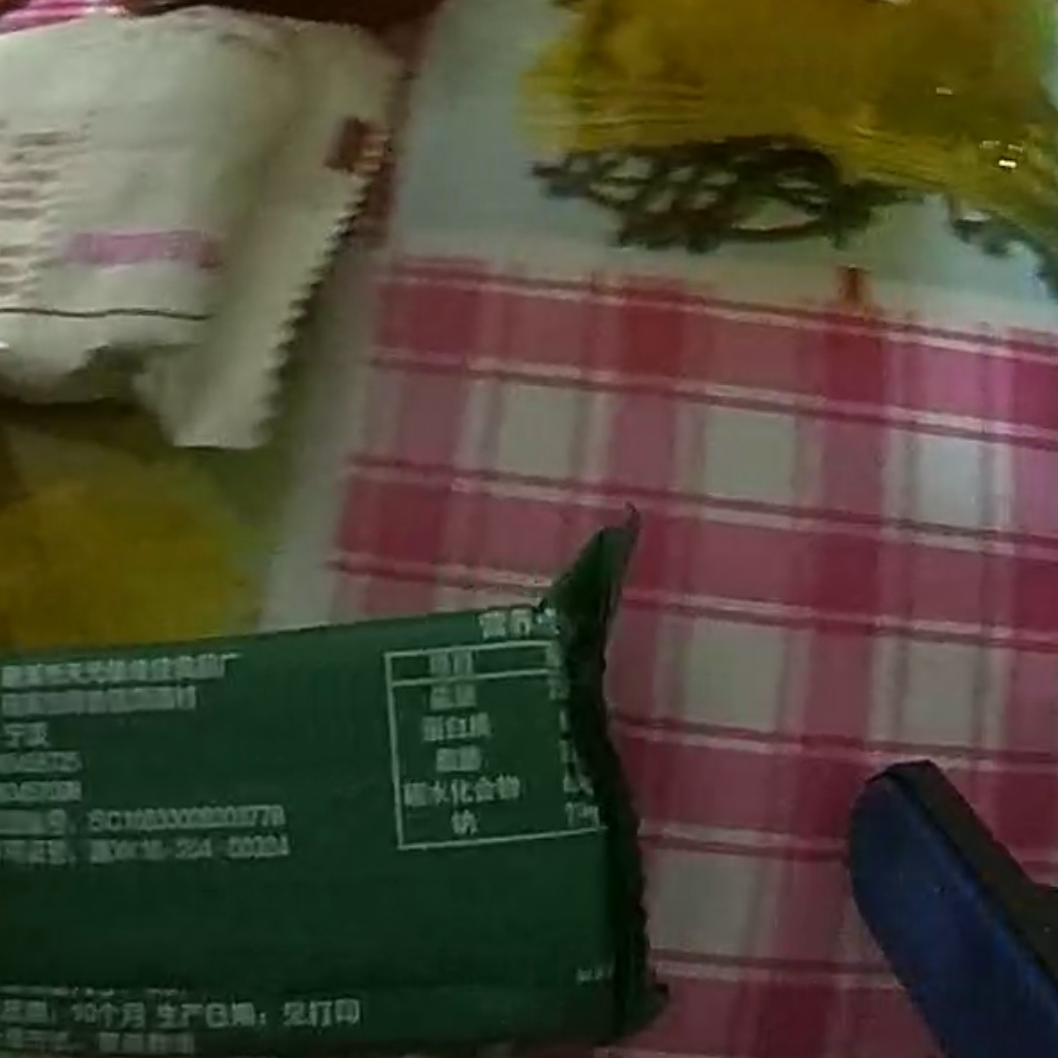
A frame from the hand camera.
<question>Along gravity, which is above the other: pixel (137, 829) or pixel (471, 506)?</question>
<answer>pixel (137, 829)</answer>
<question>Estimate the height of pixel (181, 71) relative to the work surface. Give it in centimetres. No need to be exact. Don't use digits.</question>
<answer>two centimetres</answer>
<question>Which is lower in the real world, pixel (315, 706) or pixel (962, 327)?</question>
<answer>pixel (962, 327)</answer>
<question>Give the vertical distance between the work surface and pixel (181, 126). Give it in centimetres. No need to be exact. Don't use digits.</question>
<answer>two centimetres</answer>
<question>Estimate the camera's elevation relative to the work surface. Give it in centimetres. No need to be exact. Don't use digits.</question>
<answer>twelve centimetres</answer>
